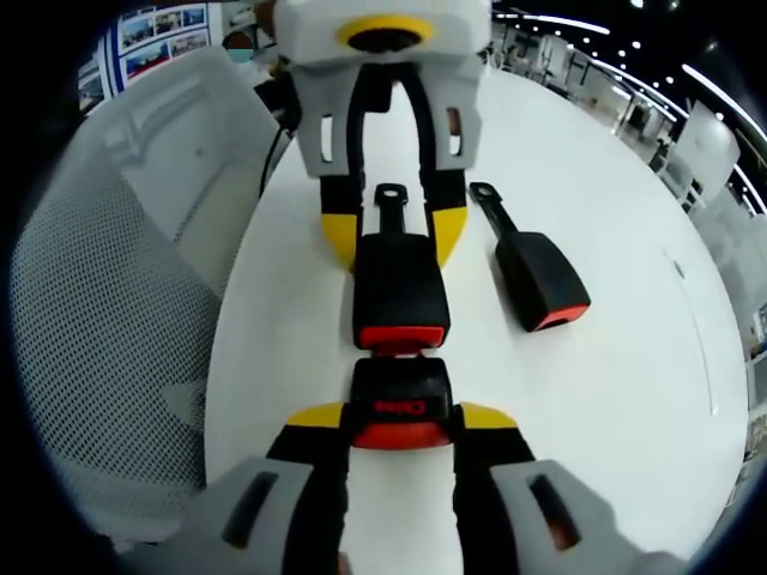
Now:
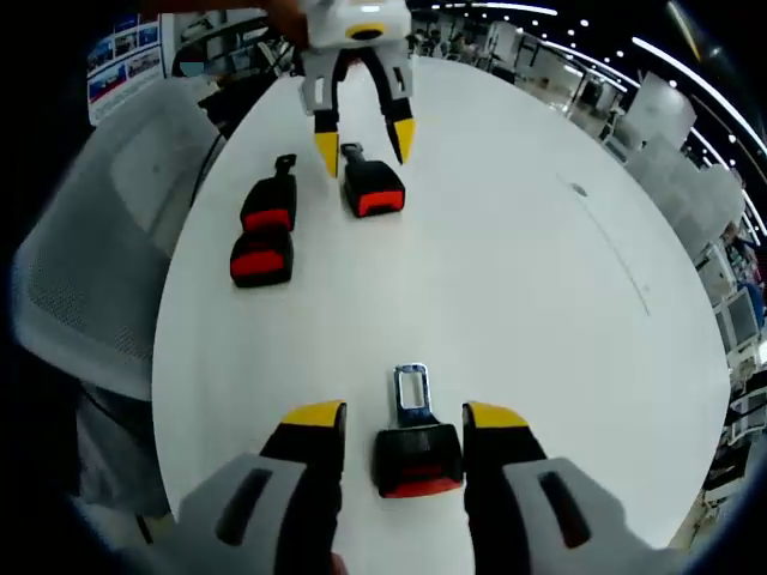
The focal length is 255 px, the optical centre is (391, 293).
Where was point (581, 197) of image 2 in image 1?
[680, 278]
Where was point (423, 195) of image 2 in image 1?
hidden
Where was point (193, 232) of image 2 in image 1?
[247, 300]
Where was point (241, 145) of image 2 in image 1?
hidden
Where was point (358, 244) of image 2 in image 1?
[526, 378]
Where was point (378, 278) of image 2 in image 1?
[547, 430]
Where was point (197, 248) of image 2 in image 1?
[257, 336]
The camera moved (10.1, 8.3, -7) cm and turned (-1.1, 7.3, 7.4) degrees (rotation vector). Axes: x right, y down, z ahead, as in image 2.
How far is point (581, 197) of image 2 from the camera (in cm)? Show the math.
In image 1: (680, 278)
Lens distortion: too large to triangulate
Depth by eye ~ 32.9 cm
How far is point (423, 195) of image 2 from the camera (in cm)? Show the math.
In image 1: hidden, so can't triangulate
Depth by eye ~ 26.1 cm
